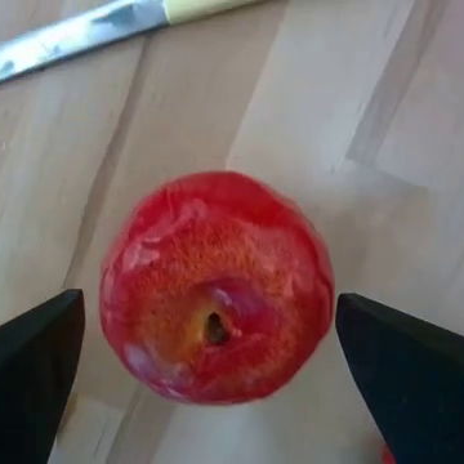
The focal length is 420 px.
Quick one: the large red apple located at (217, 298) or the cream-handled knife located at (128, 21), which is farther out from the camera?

The cream-handled knife is the farther one.

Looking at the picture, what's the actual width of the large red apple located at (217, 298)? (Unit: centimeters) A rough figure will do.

7 cm, roughly.

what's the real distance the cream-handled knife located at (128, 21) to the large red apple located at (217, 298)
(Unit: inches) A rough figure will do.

It's about 5 in.

